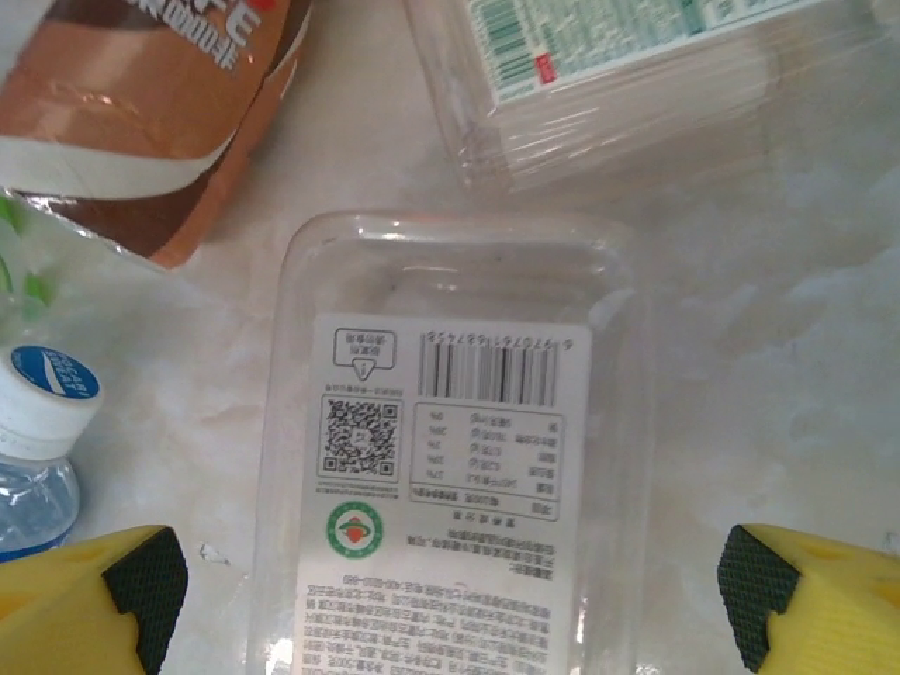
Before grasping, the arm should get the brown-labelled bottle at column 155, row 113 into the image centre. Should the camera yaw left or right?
left

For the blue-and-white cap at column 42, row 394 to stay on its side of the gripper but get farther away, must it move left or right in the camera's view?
left

